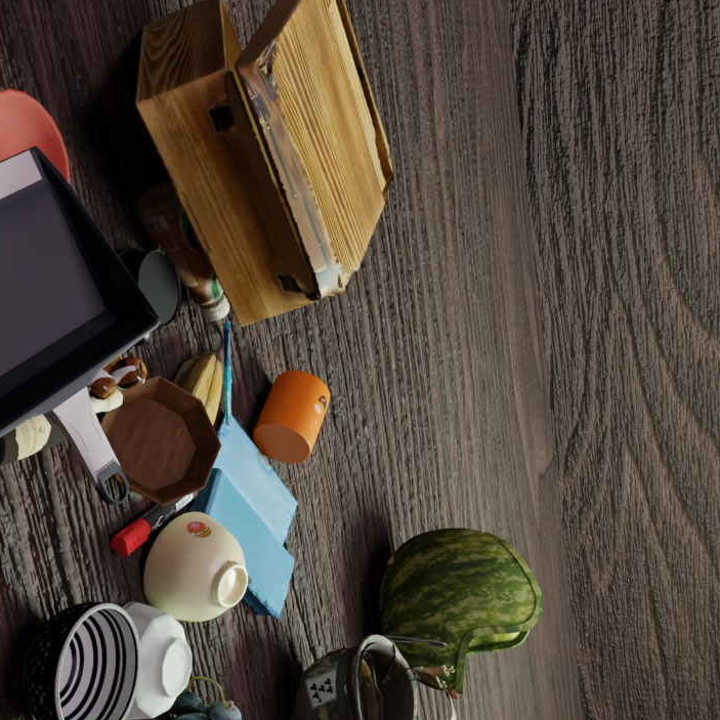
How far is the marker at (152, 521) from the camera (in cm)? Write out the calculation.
Opposite edges: (120, 556), (194, 493)
Real size parallel to the image plane ≈ 10.3 cm
Size in the image = √((194 - 120)² + (556 - 493)²) = 97 px
Focal length ≈ 940 px
Distance = focal length · real size / size in the image = 940 · 10.3 / 97 = 99.8 cm
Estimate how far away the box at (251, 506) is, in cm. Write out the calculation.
Opposite edges: (233, 419), (278, 617)
Real size parallel to the image plane ≈ 25.2 cm
Size in the image = √((278 - 233)² + (617 - 419)²) = 203 px
Distance = focal length · real size / size in the image = 940 · 25.2 / 203 = 116.7 cm
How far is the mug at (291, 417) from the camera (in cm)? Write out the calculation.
Opposite edges: (311, 373), (274, 461)
Real size parallel to the image plane ≈ 12.4 cm
Size in the image = √((311 - 274)² + (461 - 373)²) = 95 px
Distance = focal length · real size / size in the image = 940 · 12.4 / 95 = 122.7 cm
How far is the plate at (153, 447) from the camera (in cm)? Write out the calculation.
Opposite edges: (139, 384), (189, 494)
Real size parallel to the image plane ≈ 12.2 cm
Size in the image = √((189 - 139)² + (494 - 384)²) = 121 px
Distance = focal length · real size / size in the image = 940 · 12.2 / 121 = 94.8 cm
